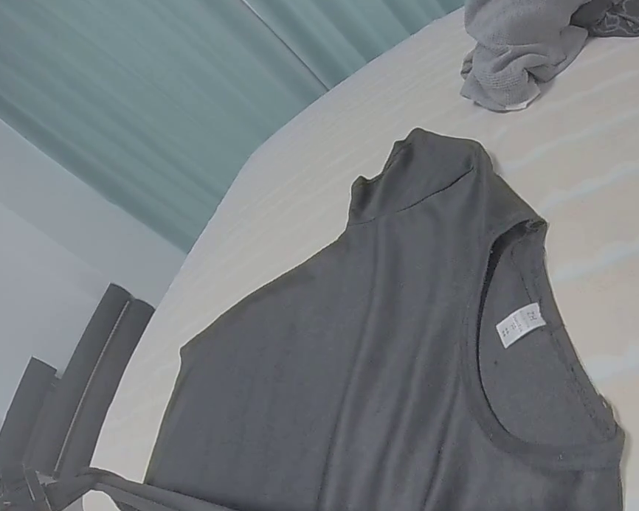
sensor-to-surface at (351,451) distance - 24.8 cm
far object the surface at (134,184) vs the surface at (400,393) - the surface at (134,184)
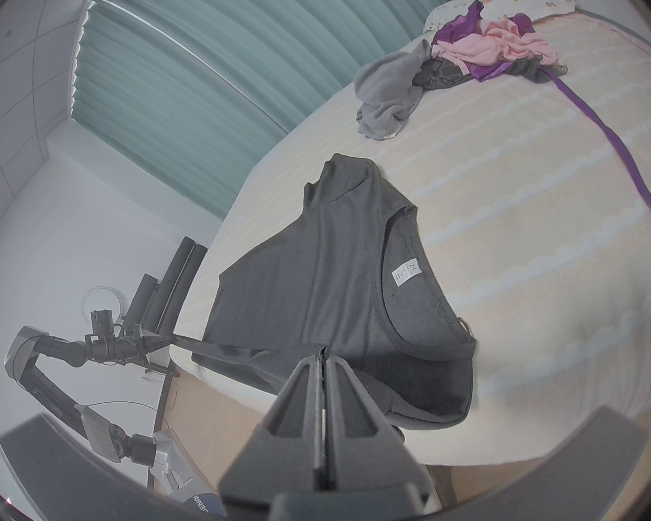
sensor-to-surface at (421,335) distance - 16.9 cm
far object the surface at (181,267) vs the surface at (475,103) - the surface at (181,267)
